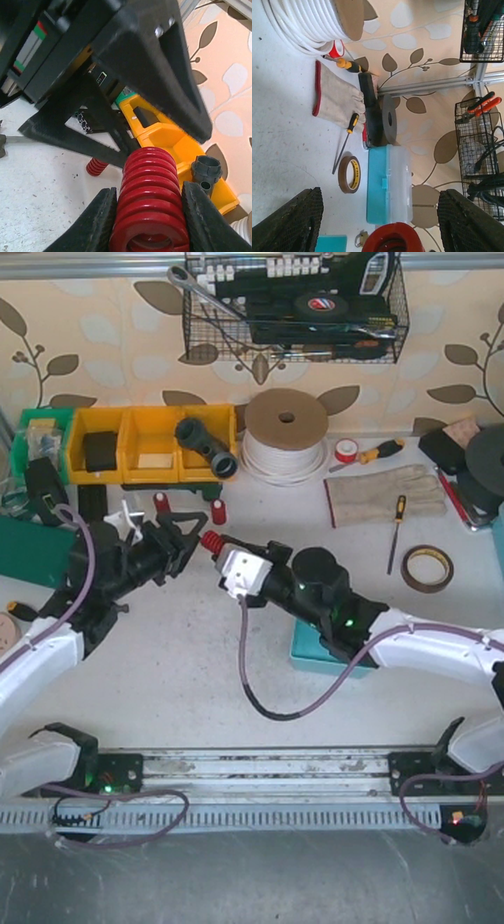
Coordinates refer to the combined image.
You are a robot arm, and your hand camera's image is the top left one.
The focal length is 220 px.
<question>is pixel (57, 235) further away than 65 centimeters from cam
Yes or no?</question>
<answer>No</answer>
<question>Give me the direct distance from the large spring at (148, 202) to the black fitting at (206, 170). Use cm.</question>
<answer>Somewhere around 38.5 centimeters.</answer>
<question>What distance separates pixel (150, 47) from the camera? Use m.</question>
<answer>I'd estimate 0.074 meters.</answer>
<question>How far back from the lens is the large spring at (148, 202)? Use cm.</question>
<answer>Depth: 8.1 centimeters.</answer>
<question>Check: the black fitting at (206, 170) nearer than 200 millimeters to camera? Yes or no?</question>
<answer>No</answer>
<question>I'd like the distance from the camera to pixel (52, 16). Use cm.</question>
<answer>Roughly 8.0 centimeters.</answer>
